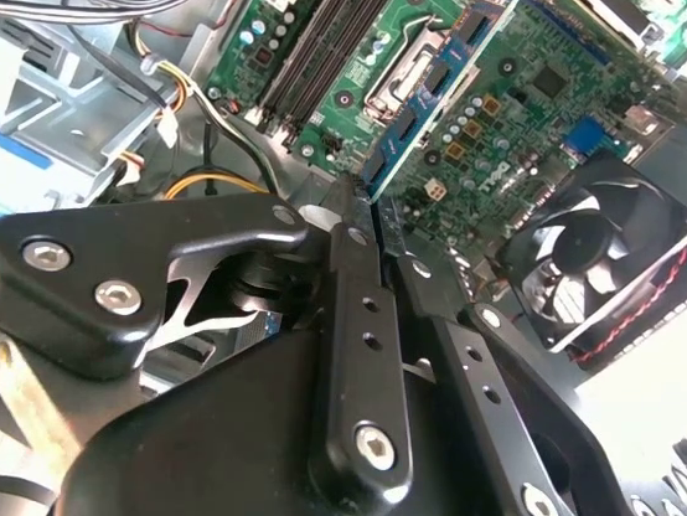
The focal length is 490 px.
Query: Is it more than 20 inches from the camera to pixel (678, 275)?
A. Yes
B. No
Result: B
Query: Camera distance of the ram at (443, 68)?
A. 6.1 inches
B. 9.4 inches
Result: A
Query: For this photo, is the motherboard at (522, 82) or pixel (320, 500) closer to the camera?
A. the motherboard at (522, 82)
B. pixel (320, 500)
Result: B
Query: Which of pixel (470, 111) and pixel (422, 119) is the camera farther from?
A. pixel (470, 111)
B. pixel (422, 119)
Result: A
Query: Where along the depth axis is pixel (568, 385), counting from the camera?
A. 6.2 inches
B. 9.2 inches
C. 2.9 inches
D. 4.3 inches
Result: D
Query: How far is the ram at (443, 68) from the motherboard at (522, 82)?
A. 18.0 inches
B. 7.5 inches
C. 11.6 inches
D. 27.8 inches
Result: B
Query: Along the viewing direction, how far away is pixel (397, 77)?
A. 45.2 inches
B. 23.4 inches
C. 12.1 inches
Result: C
